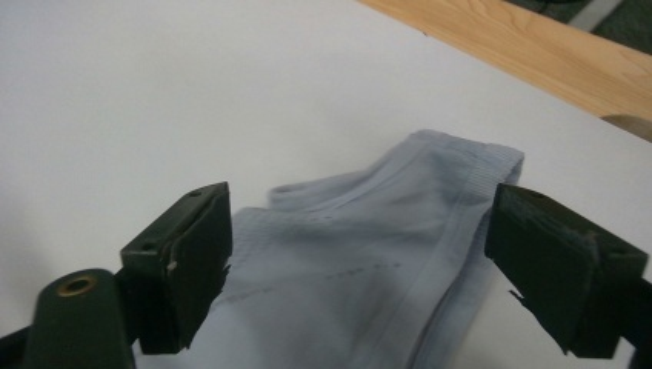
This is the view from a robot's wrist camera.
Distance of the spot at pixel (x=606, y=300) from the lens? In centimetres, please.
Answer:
around 6.3 centimetres
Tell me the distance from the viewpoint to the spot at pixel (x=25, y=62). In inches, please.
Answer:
around 11.9 inches
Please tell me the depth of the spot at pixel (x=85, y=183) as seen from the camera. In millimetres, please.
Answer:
around 227 millimetres
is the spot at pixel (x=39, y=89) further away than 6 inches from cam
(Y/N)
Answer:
Y
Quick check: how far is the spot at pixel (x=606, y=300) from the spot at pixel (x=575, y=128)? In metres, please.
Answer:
around 0.183 metres
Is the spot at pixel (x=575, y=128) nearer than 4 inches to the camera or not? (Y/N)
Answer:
N
